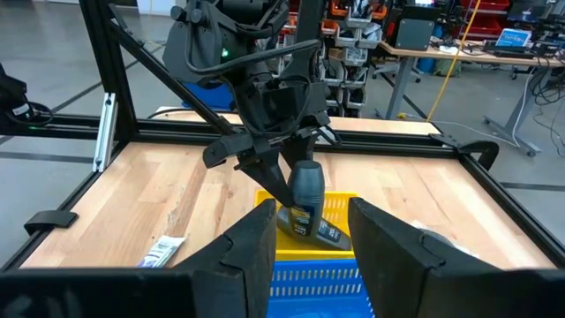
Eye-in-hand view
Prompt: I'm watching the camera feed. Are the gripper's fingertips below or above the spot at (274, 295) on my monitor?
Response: The gripper's fingertips appear above the spot at (274, 295) in the image.

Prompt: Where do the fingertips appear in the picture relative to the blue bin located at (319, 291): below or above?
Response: The fingertips appear above the blue bin located at (319, 291) in the picture.

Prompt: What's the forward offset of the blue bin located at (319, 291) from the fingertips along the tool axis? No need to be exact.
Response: 16 cm forward.

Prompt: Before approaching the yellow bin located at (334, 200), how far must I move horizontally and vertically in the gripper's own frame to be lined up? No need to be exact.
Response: To line the gripper up with the yellow bin located at (334, 200) in its own frame, it should move 6 cm to the right and 15 cm down.

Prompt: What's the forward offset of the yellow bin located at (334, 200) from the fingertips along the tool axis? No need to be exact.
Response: 28 cm forward.

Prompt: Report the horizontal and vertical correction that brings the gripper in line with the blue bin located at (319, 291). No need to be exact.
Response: Move the gripper 3 cm to the right and 21 cm down.

